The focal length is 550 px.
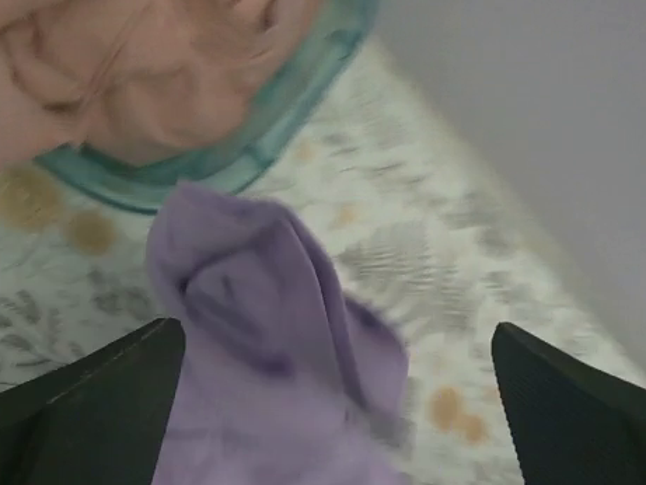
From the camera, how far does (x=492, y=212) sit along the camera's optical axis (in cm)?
51.8

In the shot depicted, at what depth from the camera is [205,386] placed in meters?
0.313

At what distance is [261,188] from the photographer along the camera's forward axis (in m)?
0.400

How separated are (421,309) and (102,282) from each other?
25.4cm

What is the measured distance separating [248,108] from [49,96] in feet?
0.357

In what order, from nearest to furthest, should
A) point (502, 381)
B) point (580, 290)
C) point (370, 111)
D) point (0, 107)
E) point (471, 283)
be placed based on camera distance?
point (502, 381) < point (0, 107) < point (370, 111) < point (471, 283) < point (580, 290)

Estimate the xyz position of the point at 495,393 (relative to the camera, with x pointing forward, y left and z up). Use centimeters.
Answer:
(50.3, -16.1, -14.1)

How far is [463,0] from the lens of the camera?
38.5 centimetres

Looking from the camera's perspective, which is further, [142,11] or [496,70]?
[496,70]

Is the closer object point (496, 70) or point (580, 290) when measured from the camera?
point (496, 70)

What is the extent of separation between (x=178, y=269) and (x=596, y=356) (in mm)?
491

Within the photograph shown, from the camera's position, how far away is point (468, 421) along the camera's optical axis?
1.587ft

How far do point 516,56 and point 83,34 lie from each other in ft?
0.944

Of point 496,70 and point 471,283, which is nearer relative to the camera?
point 496,70

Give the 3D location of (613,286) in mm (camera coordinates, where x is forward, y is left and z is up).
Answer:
(560, -303, -46)

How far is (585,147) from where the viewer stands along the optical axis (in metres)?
0.432

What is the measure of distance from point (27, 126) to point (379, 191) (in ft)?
0.903

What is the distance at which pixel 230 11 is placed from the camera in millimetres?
305

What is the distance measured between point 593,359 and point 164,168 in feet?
1.616

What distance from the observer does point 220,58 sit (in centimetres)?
31.4

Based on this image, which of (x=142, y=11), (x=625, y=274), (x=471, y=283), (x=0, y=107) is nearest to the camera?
(x=0, y=107)

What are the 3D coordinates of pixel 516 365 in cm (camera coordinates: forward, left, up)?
(12.8, -4.6, -2.9)

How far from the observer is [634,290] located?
548 mm
